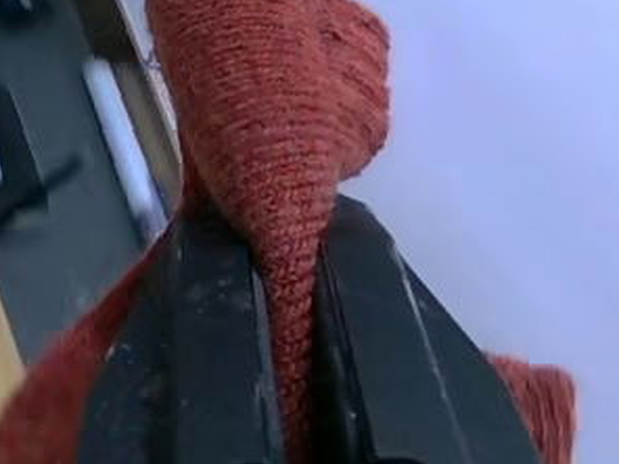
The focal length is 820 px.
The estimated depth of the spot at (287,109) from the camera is 8.2 cm.
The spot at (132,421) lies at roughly 6.3 cm from the camera.
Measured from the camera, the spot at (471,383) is 6.9 cm away.
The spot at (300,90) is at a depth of 8.4 cm.
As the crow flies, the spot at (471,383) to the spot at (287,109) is 3.1 cm.
